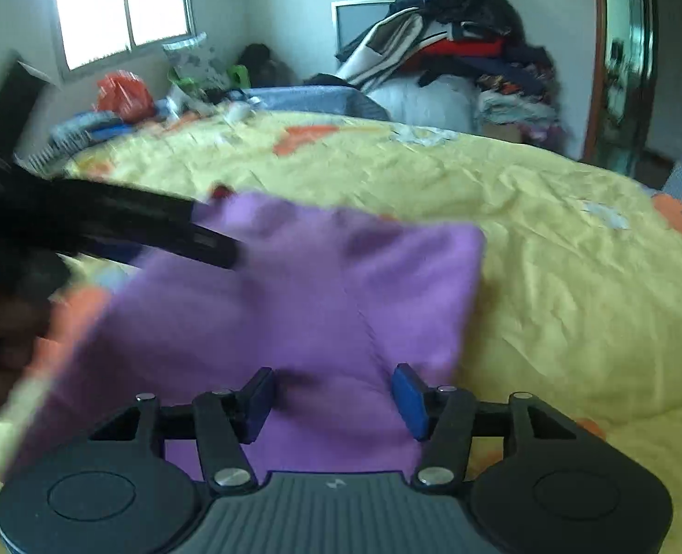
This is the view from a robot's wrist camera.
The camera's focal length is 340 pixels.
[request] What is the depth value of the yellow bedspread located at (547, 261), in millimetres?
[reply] The depth is 236 mm.
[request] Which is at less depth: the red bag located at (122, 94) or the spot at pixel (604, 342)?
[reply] The spot at pixel (604, 342) is nearer.
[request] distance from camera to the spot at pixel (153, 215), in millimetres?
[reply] Roughly 131 mm.
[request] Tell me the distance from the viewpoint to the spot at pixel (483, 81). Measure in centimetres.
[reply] Around 145 cm.
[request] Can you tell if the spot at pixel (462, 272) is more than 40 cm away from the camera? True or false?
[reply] false
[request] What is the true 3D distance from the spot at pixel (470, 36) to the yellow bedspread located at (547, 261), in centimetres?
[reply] About 161 cm, straight-line.
